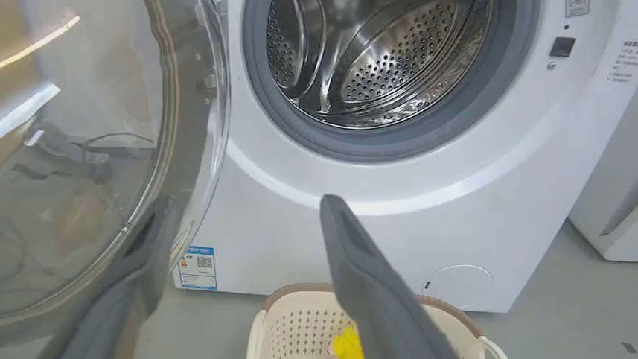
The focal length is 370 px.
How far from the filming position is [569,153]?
1.703ft

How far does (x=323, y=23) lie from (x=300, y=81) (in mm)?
130

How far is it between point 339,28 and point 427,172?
1.216ft

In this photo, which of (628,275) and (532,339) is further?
(628,275)

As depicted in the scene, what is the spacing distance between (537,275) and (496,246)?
304 mm

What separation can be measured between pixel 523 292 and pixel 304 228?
1.634 ft

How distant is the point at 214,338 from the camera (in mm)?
606

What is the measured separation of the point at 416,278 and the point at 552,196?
0.754 feet

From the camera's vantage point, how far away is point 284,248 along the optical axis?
59.5 cm

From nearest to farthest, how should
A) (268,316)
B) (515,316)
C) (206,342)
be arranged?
1. (268,316)
2. (206,342)
3. (515,316)

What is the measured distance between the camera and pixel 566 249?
0.915 m

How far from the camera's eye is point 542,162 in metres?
0.525

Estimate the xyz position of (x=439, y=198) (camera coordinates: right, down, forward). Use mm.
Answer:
(169, 28, 557)

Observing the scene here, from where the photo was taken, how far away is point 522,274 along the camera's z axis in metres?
0.643

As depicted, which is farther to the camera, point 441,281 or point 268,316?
point 441,281

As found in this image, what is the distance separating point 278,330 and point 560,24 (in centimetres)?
52.8

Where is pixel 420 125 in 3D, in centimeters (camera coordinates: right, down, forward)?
(13.6, -7.4, 53.1)

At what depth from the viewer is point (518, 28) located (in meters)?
0.449

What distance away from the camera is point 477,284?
650 mm

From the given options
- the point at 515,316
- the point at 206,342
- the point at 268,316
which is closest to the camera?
the point at 268,316

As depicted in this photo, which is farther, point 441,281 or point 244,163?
point 441,281

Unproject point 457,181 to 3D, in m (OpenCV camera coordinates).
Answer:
(0.193, 0.003, 0.556)

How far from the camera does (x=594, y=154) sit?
1.714ft
